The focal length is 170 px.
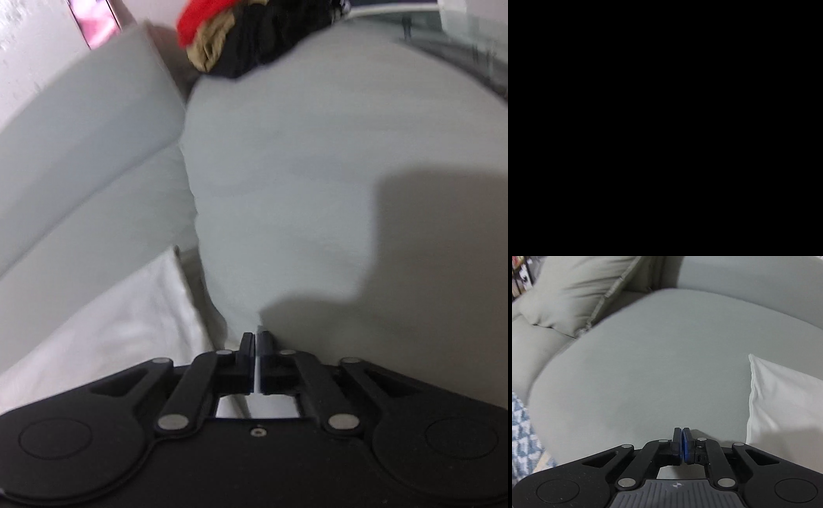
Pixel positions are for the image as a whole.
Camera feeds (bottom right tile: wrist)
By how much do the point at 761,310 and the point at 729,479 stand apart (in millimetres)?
494

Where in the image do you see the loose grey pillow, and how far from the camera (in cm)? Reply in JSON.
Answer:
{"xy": [585, 281], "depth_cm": 40.3}

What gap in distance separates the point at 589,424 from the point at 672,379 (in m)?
0.133

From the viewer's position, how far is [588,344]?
13.31 inches

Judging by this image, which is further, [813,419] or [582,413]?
[582,413]

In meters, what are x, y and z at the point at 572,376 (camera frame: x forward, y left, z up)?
(0.273, 0.171, 0.012)

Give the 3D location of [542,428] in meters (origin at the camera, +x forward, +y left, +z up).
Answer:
(0.207, 0.197, -0.067)

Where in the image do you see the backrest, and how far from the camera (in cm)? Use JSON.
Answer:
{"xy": [756, 272], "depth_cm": 41.2}

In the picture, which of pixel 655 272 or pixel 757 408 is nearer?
pixel 757 408

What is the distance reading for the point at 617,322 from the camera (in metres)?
0.394

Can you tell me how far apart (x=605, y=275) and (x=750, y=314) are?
1.385 feet

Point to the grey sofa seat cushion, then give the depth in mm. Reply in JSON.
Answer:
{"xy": [653, 359], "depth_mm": 282}

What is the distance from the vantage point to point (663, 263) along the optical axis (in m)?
0.558

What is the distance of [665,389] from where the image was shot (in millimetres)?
236

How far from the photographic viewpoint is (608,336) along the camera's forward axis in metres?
0.349

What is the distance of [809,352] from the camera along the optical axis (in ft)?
0.935

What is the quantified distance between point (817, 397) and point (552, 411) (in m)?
0.414

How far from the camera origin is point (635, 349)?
12.06 inches

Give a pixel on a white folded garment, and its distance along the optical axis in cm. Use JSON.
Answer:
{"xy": [798, 404], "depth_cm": 17.9}

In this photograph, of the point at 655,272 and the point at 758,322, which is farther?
the point at 655,272

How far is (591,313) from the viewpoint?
0.408 metres
